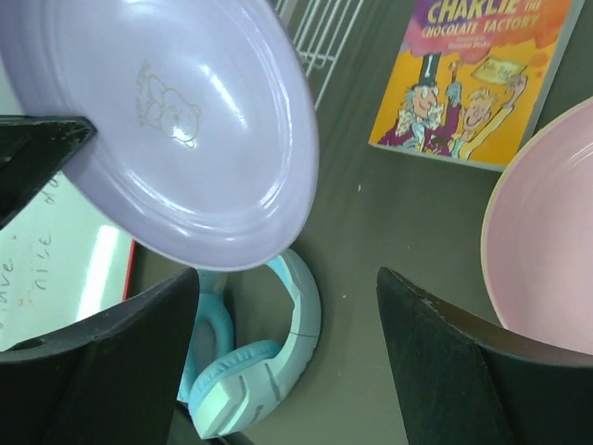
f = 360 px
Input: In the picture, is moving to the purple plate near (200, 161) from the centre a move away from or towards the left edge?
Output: Towards.
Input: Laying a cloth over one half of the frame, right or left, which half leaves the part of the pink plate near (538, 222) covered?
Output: Right.
